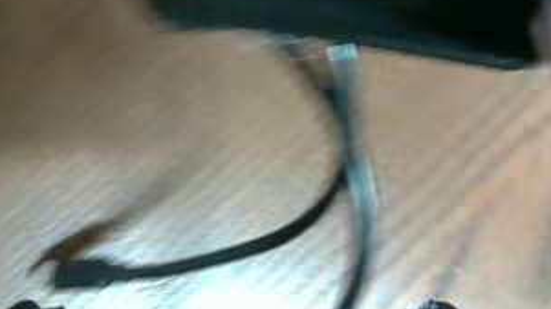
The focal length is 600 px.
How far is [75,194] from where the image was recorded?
0.197 metres

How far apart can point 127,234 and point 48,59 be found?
0.215 ft

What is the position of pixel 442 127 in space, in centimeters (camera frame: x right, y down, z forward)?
(6.9, -1.2, 25.3)

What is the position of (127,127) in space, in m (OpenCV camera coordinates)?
(-0.052, -0.010, 0.204)

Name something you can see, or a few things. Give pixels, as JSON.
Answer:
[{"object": "black cable", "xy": [277, 236]}]

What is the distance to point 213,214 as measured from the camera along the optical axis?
0.708 ft

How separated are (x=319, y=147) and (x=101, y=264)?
91mm

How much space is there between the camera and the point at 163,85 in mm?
208

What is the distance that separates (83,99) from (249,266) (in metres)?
0.085

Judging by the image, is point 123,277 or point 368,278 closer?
point 123,277

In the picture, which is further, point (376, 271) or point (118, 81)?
point (376, 271)

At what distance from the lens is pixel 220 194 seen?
0.711 ft

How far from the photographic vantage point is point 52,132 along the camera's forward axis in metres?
0.194

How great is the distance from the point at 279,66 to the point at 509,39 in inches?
5.56

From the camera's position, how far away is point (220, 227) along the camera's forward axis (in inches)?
8.54

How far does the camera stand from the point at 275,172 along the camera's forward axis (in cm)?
22.5

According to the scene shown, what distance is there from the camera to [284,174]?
226mm

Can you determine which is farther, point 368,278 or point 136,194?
point 368,278
